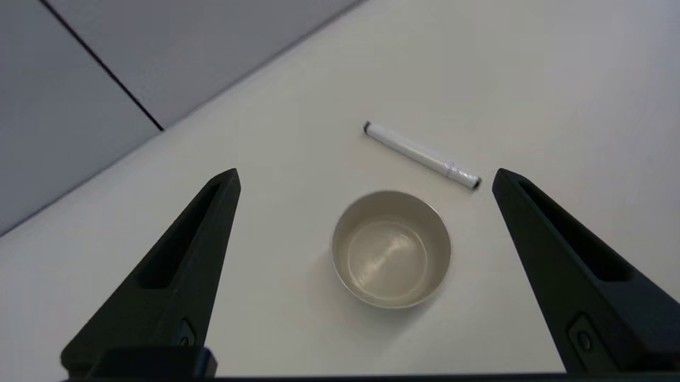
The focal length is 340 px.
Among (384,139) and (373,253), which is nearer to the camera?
(373,253)

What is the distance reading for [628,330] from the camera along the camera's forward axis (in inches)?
2.49

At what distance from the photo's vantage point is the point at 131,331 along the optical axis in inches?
2.48

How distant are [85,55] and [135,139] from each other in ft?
0.42

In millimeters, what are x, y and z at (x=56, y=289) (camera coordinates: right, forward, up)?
(-325, 381, -106)

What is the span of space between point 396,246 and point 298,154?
0.17 m

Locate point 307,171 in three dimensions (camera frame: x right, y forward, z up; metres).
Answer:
(-0.046, 0.420, 0.030)

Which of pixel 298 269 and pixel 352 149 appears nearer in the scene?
pixel 298 269

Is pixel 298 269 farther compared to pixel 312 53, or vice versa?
pixel 312 53

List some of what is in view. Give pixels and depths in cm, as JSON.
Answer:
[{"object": "bowl", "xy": [391, 250], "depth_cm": 36.7}, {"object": "bare tabletop", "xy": [530, 79], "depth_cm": 45.0}, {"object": "marker", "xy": [423, 155], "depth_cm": 40.7}]

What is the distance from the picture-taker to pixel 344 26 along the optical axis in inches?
20.26

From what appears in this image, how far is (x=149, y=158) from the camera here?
0.44 meters

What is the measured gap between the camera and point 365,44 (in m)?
0.50

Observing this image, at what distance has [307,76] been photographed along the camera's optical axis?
48.1cm

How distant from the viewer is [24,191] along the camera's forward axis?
38.7 cm

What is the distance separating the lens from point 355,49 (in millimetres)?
495

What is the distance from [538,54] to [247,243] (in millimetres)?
457

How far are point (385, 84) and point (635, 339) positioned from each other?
1.443 feet
